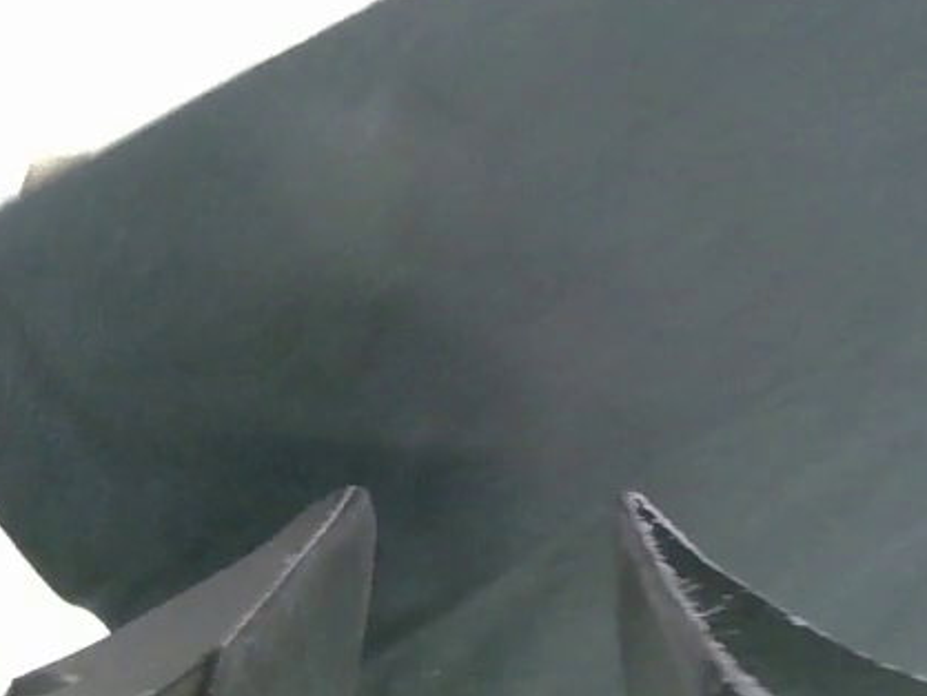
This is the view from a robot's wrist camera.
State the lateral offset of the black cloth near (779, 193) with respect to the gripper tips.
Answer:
Right: 67 millimeters
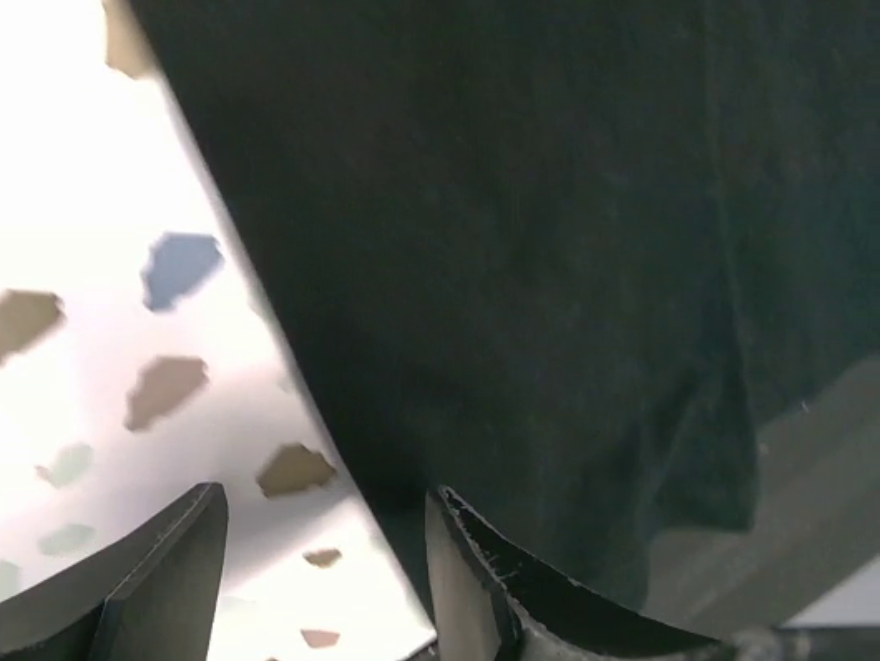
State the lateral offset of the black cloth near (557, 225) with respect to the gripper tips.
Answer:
Right: 55 millimeters
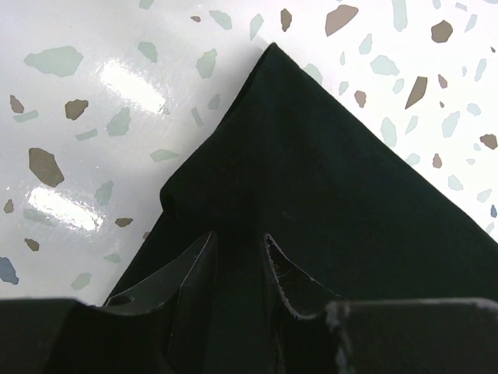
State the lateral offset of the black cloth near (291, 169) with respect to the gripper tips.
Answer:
Right: 31 millimeters
